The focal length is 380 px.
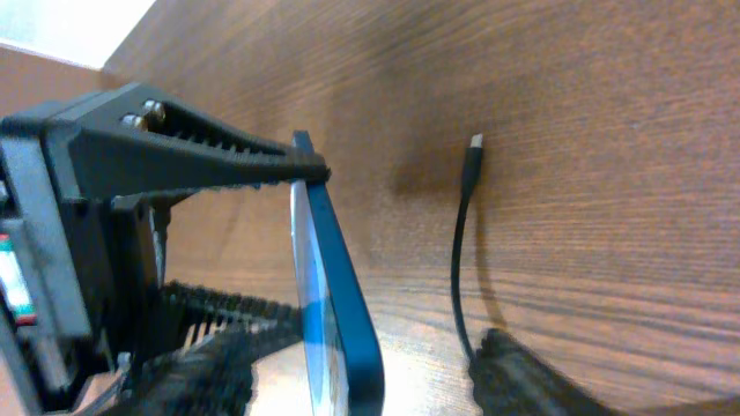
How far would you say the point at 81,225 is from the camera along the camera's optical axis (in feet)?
0.365

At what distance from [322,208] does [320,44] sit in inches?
8.49

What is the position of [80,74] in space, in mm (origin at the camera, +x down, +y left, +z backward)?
(-268, 580, -753)

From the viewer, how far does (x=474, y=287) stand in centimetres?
20.0

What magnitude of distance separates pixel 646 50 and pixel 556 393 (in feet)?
0.516

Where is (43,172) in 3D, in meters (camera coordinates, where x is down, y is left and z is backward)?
(-0.009, 0.083, -0.095)

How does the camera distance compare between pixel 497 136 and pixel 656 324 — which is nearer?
pixel 656 324

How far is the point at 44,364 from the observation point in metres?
0.127

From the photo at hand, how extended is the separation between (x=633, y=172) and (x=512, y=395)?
4.97 inches

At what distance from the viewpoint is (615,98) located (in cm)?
16.0

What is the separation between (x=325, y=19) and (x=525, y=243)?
0.226 m

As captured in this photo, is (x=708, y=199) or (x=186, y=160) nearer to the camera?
(x=186, y=160)

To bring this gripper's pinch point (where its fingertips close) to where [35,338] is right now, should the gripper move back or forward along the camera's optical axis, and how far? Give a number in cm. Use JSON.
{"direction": "forward", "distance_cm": 2.6}

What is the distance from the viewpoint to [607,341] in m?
0.158

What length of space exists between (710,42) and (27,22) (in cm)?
87.0

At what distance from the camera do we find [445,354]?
0.690 ft

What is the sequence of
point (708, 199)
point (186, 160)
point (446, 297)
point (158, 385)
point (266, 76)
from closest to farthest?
point (158, 385) → point (186, 160) → point (708, 199) → point (446, 297) → point (266, 76)

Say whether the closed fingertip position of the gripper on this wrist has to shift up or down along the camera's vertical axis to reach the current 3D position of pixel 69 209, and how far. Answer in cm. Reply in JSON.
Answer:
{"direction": "up", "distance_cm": 3.4}

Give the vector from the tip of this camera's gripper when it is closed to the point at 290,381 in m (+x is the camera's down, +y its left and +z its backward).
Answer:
(0.108, 0.062, -0.210)

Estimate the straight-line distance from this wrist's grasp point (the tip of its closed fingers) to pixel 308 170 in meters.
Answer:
0.067

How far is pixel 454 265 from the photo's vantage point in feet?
0.681

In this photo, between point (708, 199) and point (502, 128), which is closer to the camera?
point (708, 199)

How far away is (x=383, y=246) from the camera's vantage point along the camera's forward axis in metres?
0.244

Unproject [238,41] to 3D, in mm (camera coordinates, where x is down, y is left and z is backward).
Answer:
(-171, 132, -385)

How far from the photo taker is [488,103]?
19.9 cm

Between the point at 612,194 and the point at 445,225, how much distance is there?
83mm

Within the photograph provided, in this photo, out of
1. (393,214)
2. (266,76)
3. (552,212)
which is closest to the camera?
(552,212)
